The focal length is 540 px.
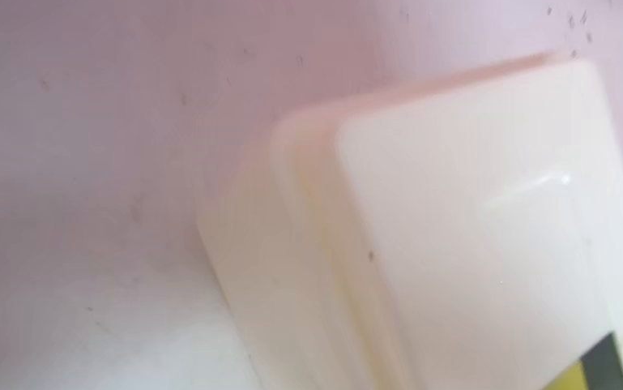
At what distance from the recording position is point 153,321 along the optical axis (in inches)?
6.30

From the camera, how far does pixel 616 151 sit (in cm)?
12.8

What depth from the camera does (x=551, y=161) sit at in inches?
4.57

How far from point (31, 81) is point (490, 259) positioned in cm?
12.0

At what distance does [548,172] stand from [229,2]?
0.371ft

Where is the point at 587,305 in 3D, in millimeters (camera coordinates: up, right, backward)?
(-24, 64, -114)

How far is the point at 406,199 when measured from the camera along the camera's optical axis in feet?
0.323

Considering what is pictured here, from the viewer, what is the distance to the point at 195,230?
16.9 cm

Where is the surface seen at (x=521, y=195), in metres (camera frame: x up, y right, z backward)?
(0.000, 0.045, -0.111)

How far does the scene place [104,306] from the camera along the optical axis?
15.7 centimetres

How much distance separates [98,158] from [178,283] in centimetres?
3.5

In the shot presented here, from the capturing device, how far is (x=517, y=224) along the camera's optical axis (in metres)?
0.109

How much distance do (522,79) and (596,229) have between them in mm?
39

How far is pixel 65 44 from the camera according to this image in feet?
0.545

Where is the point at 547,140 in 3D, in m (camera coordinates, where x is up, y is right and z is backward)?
(0.012, 0.053, -0.116)

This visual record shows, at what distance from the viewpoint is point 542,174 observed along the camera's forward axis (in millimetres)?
114
